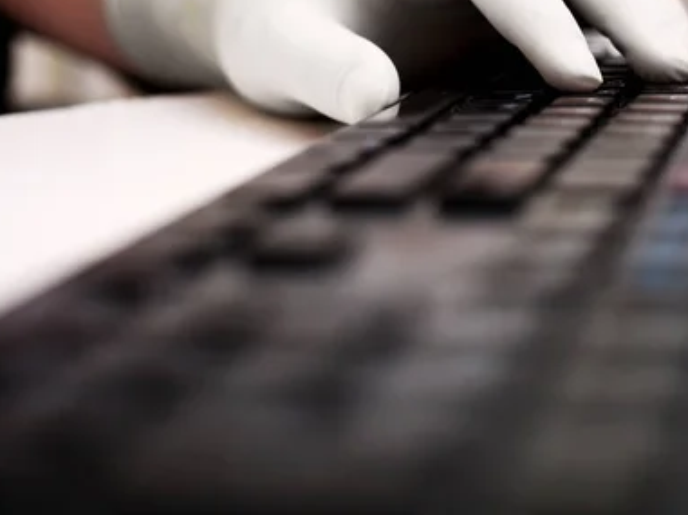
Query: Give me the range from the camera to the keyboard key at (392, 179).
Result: approx. 16.7 inches
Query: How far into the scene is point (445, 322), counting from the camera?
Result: approx. 13.6 inches
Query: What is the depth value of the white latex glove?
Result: approx. 23.9 inches
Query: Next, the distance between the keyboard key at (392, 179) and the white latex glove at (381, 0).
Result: approx. 7.5 inches
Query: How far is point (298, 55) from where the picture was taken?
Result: approx. 22.5 inches
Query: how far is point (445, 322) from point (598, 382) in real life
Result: approx. 1.2 inches
